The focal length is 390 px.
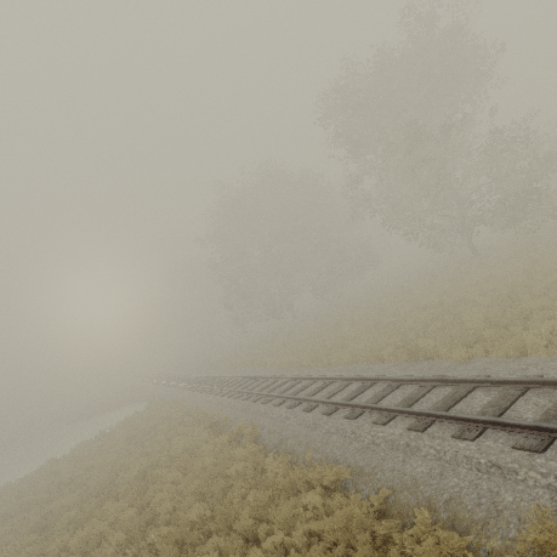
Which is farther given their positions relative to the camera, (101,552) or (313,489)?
(101,552)

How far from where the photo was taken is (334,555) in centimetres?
600

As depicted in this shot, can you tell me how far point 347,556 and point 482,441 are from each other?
3.18m

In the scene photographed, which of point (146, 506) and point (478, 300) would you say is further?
point (478, 300)

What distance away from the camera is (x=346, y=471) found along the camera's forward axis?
27.5 feet

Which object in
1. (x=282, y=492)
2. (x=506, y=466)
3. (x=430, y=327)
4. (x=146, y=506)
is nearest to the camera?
(x=506, y=466)

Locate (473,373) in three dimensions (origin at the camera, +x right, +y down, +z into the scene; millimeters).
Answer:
(4980, 2472, 10103)

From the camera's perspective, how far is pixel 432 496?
6511mm

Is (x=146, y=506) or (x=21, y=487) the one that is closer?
(x=146, y=506)

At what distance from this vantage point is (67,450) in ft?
113

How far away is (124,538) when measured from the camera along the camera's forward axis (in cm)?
989

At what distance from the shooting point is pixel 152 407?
96.5ft

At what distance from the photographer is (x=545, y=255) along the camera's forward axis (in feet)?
68.7

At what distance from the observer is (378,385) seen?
40.2 ft

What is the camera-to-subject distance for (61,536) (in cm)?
1156

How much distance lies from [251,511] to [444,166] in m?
23.6

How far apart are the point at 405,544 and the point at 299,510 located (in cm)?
257

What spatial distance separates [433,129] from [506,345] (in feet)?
79.8

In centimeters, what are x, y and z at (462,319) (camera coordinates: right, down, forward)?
(754, 178, 1636)

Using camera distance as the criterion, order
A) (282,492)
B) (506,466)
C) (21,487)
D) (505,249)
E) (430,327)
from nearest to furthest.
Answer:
1. (506,466)
2. (282,492)
3. (430,327)
4. (21,487)
5. (505,249)

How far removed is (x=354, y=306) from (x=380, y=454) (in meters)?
25.3

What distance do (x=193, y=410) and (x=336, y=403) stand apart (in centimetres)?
1211
